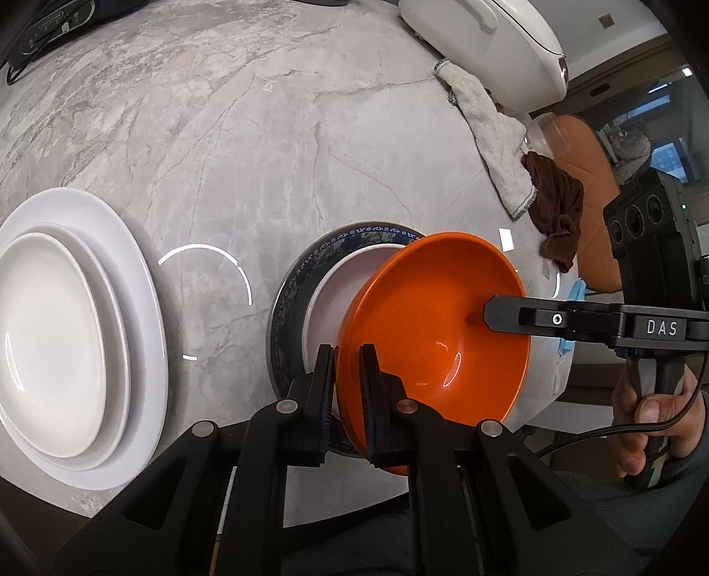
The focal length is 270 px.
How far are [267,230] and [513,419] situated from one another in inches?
14.46

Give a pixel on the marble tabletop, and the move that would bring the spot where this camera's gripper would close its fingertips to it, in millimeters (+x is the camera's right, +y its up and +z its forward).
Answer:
(266,155), offset (-65, 140, 69)

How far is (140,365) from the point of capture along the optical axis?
0.131 metres

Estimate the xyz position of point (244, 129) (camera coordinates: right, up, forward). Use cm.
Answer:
(-8.6, 13.2, 19.4)

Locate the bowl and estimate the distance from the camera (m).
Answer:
(437,324), 0.143 m

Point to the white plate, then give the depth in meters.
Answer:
(337,288), 0.139 meters

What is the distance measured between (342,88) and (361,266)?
8.77 inches

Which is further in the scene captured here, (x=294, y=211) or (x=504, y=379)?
(x=294, y=211)

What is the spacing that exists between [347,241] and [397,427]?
0.102 metres

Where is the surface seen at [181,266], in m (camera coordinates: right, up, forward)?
(-0.115, 0.013, 0.166)

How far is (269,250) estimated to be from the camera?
0.193 meters

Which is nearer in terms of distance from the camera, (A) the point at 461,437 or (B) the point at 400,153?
(A) the point at 461,437

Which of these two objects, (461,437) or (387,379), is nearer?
(461,437)

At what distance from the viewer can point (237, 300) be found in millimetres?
179

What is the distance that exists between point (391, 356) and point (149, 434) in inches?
6.37

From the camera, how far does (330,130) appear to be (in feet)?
0.742

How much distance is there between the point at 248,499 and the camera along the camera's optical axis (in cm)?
3.9

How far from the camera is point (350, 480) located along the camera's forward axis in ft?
0.631

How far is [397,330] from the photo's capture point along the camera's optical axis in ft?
0.454

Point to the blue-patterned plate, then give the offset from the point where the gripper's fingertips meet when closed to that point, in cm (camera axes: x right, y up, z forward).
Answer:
[288,301], offset (-2.8, 2.7, 0.0)

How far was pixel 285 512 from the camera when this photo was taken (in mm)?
166
